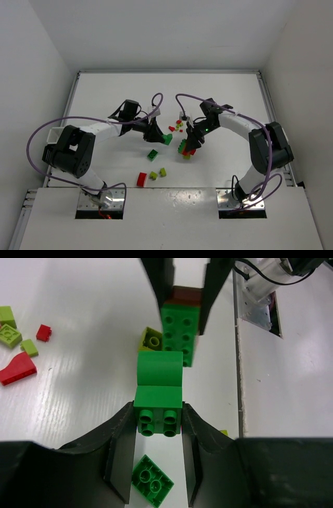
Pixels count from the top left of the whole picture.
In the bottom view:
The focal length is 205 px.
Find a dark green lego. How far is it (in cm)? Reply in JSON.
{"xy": [159, 397], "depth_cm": 13.4}
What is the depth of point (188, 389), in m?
0.30
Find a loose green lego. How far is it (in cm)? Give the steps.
Location: (152, 479)
Edges: (139, 492), (161, 470)
Size in pixels = sqrt((161 - 139)**2 + (492 - 470)**2) = 31 px
Actual size ~ 3.1 cm
Depth = focal length * actual size / size in pixels = 205 * 3.1 / 31 = 20.5 cm
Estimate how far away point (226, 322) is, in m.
0.38
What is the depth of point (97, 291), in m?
0.27
